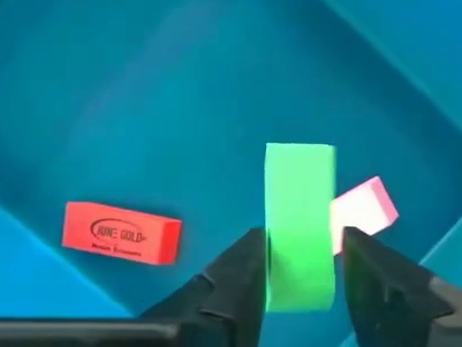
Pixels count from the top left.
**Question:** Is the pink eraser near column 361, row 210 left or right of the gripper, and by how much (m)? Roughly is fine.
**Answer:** right: 0.03

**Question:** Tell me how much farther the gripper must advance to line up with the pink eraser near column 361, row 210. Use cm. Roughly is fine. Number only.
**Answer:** 5

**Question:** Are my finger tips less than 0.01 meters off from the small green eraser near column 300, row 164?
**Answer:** no

